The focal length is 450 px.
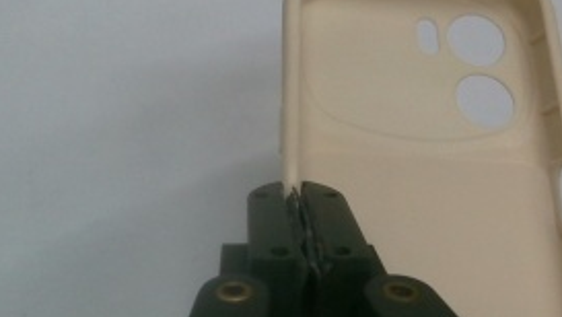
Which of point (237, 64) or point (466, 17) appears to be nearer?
point (466, 17)

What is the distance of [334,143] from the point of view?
116 millimetres

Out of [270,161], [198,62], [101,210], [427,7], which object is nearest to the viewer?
[427,7]

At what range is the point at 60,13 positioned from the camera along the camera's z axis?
209 mm

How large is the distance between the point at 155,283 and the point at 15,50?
12.4 centimetres

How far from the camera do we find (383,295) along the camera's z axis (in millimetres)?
70

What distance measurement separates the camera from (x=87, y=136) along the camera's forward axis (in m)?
0.17

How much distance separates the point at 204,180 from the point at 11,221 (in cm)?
7.0

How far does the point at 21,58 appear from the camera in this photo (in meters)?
0.19

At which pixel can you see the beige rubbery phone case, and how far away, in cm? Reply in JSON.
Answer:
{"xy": [441, 171], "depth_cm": 11.6}

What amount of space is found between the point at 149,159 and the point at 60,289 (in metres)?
0.06

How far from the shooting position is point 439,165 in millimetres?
116

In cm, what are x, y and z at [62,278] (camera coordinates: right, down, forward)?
(-7.2, 3.9, 13.9)

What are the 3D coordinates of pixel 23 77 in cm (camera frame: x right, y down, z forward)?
(-10.8, -3.4, 18.3)

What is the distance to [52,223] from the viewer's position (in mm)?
149

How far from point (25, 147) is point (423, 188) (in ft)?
0.47

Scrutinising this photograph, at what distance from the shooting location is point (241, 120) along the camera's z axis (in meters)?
0.19

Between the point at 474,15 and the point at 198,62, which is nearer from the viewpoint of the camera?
the point at 474,15
